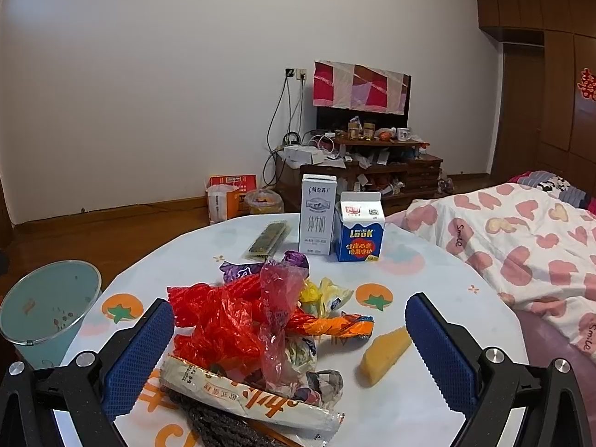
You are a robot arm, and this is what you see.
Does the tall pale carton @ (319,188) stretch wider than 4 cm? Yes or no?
yes
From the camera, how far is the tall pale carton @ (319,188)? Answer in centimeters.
44.7 cm
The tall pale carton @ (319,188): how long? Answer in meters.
0.137 m
